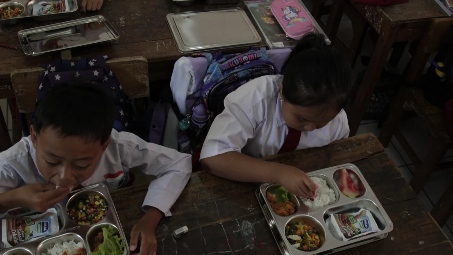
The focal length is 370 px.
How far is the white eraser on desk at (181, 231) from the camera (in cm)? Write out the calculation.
Edges: (173, 235), (187, 227)
Physical size ≈ 5.0 cm
Size in the image = sqrt((187 - 173)^2 + (235 - 227)^2) = 16 px
Depth = focal length * physical size / size in the image = 370 * 5.0 / 16 = 115.6 cm
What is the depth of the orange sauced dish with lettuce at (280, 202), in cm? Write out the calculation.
Edges: (272, 186), (288, 215)
Physical size ≈ 11.4 cm
Size in the image = sqrt((288 - 272)^2 + (215 - 186)^2) = 33 px
Depth = focal length * physical size / size in the image = 370 * 11.4 / 33 = 127.8 cm
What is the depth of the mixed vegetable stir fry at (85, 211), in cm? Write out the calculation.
Edges: (67, 209), (108, 209)
Physical size ≈ 12.4 cm
Size in the image = 108 - 67 = 41 px
Depth = focal length * physical size / size in the image = 370 * 12.4 / 41 = 111.9 cm
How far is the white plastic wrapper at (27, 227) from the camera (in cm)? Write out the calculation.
Edges: (1, 234), (58, 221)
Physical size ≈ 16.7 cm
Size in the image = sqrt((58 - 1)^2 + (234 - 221)^2) = 58 px
Depth = focal length * physical size / size in the image = 370 * 16.7 / 58 = 106.5 cm
